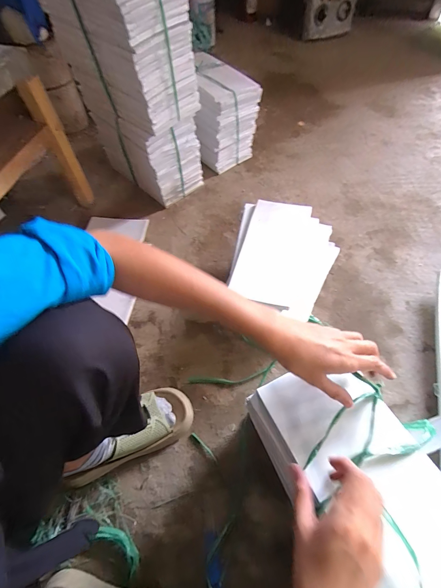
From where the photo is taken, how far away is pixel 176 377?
0.609m

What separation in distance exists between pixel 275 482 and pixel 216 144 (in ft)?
2.874

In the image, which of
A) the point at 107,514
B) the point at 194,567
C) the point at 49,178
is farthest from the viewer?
the point at 49,178

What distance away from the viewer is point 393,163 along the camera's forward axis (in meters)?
0.986

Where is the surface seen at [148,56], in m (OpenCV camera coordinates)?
(-0.140, -0.469, 0.567)

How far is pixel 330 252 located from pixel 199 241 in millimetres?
353

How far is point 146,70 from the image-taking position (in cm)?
57.9

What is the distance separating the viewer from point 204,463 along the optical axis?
0.535m

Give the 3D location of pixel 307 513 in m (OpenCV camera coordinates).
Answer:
(0.080, 0.200, 0.263)

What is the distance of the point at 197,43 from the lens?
139.2 centimetres

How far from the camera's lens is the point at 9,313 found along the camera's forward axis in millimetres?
214

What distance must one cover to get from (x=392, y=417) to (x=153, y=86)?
0.737 m

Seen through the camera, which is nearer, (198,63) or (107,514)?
(107,514)

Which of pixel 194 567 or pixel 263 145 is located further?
pixel 263 145

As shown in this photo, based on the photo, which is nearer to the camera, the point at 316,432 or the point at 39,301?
the point at 39,301

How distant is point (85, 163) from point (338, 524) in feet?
3.828

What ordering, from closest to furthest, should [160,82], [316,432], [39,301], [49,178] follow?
1. [39,301]
2. [316,432]
3. [160,82]
4. [49,178]

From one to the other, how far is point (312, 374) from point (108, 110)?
2.728 feet

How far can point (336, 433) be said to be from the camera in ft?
1.134

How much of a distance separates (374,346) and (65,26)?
2.868 feet

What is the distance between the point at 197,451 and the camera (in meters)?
0.545

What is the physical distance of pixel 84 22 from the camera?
0.557m

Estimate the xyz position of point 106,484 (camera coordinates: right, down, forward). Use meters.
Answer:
(-0.198, 0.334, 0.524)
